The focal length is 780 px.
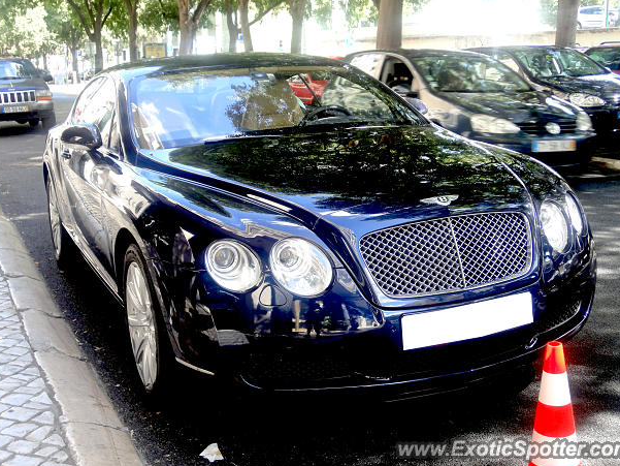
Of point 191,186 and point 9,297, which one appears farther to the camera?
point 9,297

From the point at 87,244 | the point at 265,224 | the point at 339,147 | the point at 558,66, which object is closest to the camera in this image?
the point at 265,224

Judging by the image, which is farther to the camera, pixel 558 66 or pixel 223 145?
pixel 558 66

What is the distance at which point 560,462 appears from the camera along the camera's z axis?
2603 millimetres

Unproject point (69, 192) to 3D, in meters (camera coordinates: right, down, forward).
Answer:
(-1.59, -0.27, 5.17)

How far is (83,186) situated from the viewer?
4704 mm

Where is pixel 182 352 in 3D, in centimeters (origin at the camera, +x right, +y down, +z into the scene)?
(-51, 48, 310)

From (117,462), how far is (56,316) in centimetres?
208

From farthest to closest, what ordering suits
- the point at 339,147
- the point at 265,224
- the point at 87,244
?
the point at 87,244 > the point at 339,147 > the point at 265,224

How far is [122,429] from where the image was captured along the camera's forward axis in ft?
10.9

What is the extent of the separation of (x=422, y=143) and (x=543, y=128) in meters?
5.62

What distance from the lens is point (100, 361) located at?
4.25 metres

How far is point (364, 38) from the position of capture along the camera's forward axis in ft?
164

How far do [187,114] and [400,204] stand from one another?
67.1 inches

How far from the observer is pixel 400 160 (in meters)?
3.62

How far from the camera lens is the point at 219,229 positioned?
10.00 feet

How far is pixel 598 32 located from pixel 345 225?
1403 inches

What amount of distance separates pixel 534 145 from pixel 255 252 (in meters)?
6.80

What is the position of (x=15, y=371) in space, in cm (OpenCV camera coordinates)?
(-142, 67, 376)

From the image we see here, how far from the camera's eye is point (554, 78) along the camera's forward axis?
12102 mm

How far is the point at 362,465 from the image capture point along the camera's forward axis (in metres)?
3.07

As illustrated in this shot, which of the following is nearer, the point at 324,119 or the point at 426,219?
the point at 426,219

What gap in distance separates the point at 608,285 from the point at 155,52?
3871cm
